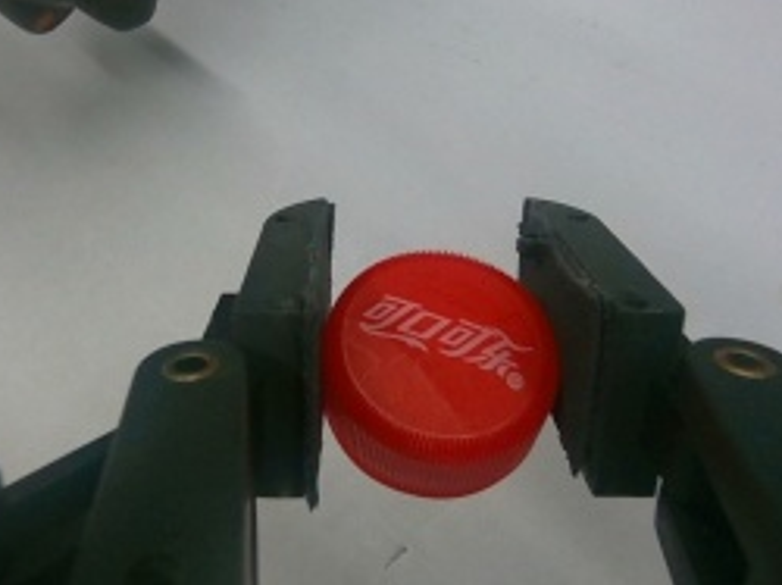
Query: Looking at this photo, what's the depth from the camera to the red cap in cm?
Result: 8.0cm.
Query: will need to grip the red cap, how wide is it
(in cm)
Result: 2.8cm.
